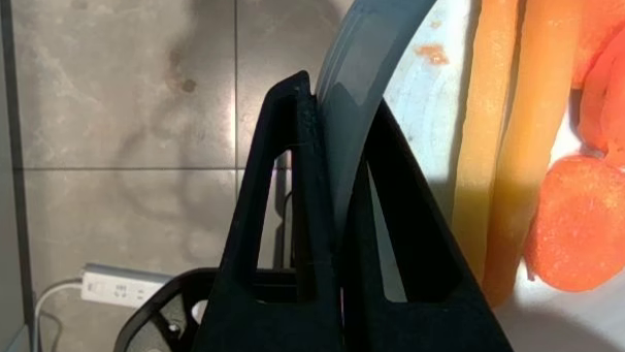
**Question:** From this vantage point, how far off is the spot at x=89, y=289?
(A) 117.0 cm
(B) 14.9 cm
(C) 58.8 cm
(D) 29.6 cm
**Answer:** (A)

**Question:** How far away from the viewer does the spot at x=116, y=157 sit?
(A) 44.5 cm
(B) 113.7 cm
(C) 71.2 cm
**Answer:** (B)

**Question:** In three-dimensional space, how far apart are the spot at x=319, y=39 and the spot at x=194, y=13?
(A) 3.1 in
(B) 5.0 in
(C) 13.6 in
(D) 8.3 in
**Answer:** (D)

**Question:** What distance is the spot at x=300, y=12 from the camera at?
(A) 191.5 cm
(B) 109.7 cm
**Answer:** (B)

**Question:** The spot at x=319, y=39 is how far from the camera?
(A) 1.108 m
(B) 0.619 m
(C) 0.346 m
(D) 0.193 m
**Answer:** (A)

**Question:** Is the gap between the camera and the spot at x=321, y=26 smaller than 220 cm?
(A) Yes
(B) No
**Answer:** (A)

